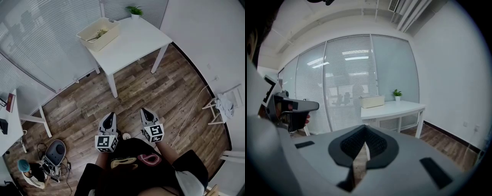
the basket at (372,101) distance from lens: 73.6 centimetres
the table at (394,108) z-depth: 58.8 centimetres
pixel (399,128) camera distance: 109.0 centimetres
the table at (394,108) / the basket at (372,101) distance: 28.6 centimetres
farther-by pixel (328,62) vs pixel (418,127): 37.0 centimetres
